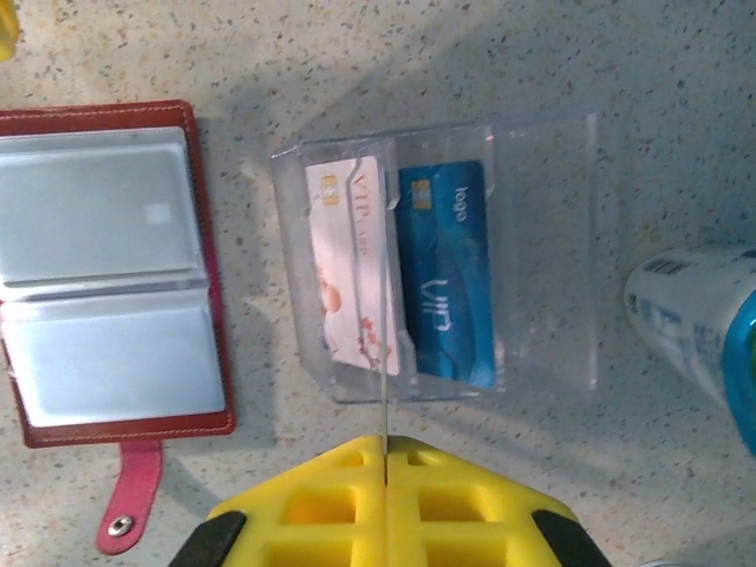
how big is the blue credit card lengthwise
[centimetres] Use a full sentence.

The overall length of the blue credit card works out to 8.2 cm.

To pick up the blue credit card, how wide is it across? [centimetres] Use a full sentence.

The blue credit card has a width of 3.4 cm.

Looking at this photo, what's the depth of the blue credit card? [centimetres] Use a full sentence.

From the look of it, the blue credit card is 17.0 cm from the camera.

